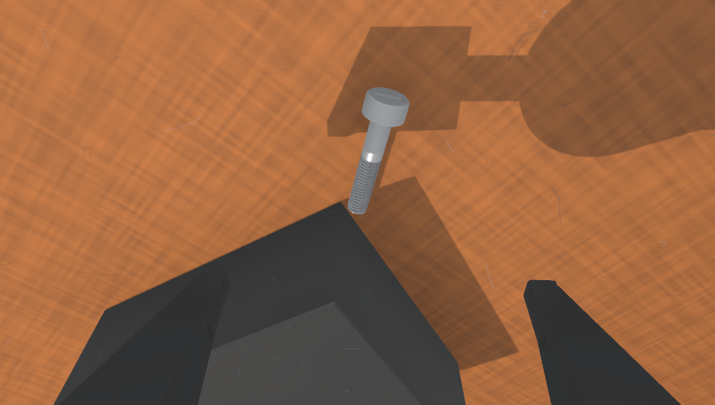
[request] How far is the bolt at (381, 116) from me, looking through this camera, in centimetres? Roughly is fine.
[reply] Approximately 16 centimetres
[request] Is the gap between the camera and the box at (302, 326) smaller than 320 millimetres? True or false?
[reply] True
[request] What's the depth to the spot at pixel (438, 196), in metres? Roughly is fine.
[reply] Approximately 0.20 metres
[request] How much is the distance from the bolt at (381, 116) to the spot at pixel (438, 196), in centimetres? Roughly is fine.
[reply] Approximately 5 centimetres
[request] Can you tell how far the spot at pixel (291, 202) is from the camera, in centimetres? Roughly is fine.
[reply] Approximately 20 centimetres
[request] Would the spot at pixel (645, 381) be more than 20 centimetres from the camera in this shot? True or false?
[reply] False
